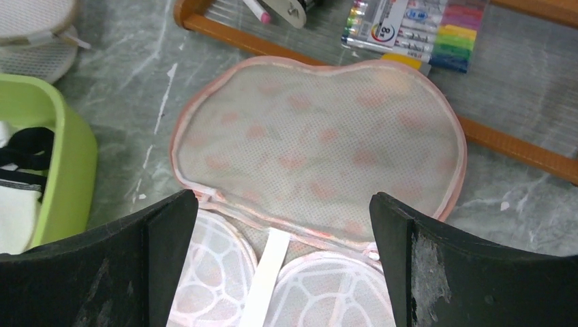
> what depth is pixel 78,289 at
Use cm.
About 6.8 cm from the camera.
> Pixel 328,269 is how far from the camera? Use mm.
About 303 mm from the camera.
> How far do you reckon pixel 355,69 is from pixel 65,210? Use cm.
33.2 cm
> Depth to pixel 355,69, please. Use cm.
31.4 cm, roughly.
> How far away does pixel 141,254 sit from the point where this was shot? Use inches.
It's 3.7 in away.
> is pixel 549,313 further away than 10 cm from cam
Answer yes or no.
no
